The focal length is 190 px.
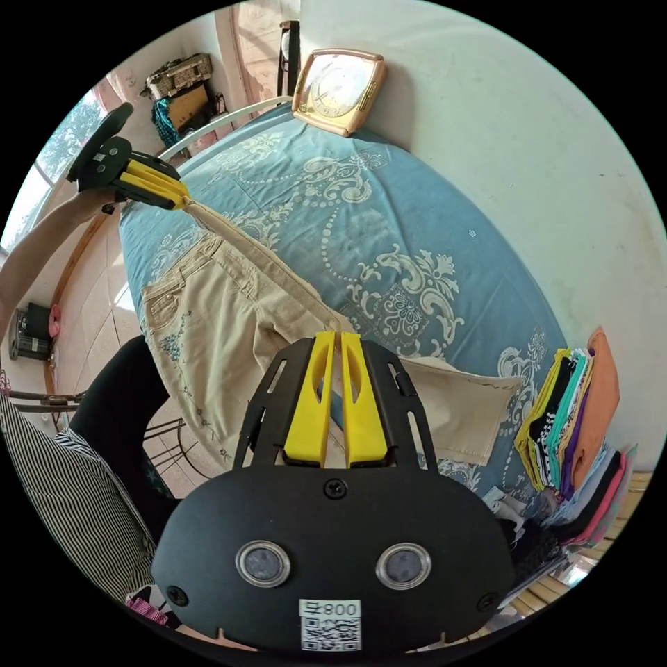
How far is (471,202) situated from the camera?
1.308 feet

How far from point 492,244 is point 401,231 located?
272 mm

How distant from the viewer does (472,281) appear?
36.5 centimetres

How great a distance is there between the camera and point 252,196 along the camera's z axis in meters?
0.389

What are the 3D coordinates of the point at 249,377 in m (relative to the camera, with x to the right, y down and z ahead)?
(-0.147, 0.067, 0.316)

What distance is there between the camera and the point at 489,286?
0.364 m

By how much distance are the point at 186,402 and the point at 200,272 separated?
0.268m

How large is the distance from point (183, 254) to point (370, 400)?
0.521 meters

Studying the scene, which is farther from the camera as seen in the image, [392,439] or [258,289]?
[258,289]

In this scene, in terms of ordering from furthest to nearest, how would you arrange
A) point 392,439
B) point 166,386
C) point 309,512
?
1. point 166,386
2. point 392,439
3. point 309,512

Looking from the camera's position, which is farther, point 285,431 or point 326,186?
point 326,186

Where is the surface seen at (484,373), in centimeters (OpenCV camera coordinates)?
(32.4, 7.4, 34.1)

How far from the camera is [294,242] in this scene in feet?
1.219

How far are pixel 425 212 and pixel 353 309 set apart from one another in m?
0.317

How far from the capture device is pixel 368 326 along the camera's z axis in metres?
0.348

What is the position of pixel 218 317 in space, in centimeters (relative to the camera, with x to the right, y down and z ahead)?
(-22.1, -4.2, 33.2)

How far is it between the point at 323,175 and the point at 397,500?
23.45 inches

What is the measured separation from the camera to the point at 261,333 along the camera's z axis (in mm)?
304

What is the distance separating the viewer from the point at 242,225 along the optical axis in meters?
0.377

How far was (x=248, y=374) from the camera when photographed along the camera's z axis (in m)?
0.316

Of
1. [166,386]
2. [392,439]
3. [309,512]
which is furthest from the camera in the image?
[166,386]

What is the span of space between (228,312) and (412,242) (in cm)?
40.5

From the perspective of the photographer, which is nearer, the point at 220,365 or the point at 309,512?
the point at 309,512
